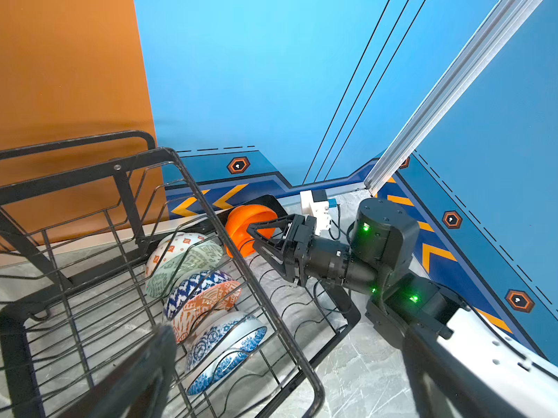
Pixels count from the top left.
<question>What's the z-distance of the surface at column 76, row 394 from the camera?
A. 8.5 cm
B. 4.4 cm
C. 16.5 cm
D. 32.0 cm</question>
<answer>D</answer>
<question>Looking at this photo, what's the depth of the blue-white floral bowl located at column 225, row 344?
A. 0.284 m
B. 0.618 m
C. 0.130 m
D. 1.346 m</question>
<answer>A</answer>
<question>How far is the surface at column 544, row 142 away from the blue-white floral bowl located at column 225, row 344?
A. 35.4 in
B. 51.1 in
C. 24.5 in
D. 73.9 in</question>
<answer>C</answer>
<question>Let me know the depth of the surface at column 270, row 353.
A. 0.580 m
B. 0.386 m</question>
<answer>B</answer>
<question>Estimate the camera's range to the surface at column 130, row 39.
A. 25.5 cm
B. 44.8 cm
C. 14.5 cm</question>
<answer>A</answer>
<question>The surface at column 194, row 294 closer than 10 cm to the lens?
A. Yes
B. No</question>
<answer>B</answer>
